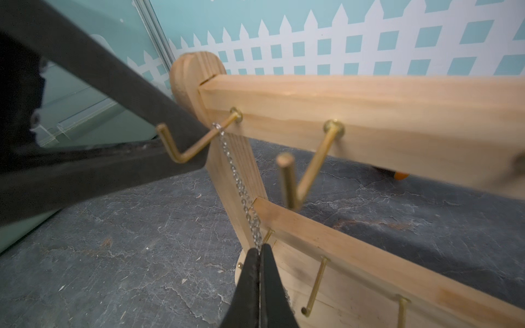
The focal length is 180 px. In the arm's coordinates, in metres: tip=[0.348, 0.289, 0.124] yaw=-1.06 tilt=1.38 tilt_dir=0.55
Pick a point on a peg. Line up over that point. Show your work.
Peg: pixel (204, 142)
Spot straight below the gripper: (286, 326)
Gap right in the picture: about -0.011 m
Gap up in the picture: about 0.020 m
Picture right, in the arm's axes = (cos(yaw), sin(yaw)) = (cos(-1.06), sin(-1.06)) = (0.489, -0.872)
Picture up, in the arm's axes = (-sin(yaw), cos(yaw)) = (0.872, 0.489)
Move = gap right * picture right + gap up * picture up = -0.011 * (0.489, -0.872) + 0.020 * (0.872, 0.489) = (0.012, 0.019) m
Goal = tip + move = (0.348, 0.289) + (0.012, 0.019) = (0.360, 0.308) m
Distance to move = sqrt(0.012^2 + 0.019^2) = 0.022 m
Lined up before the move (within 0.02 m)? 0.022 >= 0.02, so no
